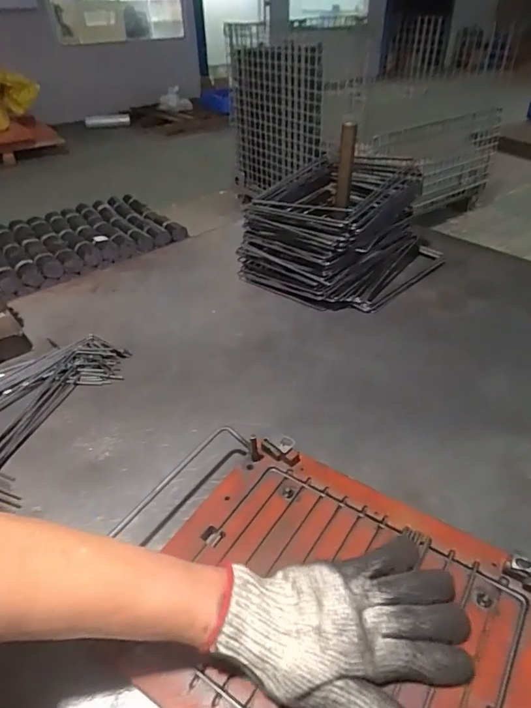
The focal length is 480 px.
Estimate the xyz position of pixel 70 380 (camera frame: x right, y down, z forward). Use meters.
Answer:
(-0.257, 0.035, 0.635)

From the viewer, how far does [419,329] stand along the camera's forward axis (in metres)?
0.69

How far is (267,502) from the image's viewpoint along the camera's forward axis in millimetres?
461

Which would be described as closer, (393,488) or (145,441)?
(393,488)

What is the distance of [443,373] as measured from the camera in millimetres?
619

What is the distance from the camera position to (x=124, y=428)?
567 mm

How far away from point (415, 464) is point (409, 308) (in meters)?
0.31

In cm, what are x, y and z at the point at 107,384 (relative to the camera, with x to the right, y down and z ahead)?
(-20.8, 4.0, 63.3)

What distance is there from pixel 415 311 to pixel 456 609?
0.46 m

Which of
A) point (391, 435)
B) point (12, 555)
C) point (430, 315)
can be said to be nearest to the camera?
point (12, 555)

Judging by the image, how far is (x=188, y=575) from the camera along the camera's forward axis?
329 millimetres

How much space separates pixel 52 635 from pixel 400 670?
0.23 metres

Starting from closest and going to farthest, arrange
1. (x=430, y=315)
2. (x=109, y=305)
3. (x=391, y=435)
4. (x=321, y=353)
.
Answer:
(x=391, y=435) → (x=321, y=353) → (x=430, y=315) → (x=109, y=305)

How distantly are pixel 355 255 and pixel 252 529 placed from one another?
44.4 centimetres

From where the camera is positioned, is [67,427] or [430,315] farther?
[430,315]

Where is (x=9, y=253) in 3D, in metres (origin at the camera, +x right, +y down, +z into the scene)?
(-1.166, -0.459, 2.188)

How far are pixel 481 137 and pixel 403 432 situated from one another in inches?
98.45

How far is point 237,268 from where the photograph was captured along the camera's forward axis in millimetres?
857

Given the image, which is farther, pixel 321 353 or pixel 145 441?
pixel 321 353

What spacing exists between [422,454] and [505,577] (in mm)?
143

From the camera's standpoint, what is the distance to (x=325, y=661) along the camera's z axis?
316mm

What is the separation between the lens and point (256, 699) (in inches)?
13.09

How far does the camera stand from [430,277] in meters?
0.83
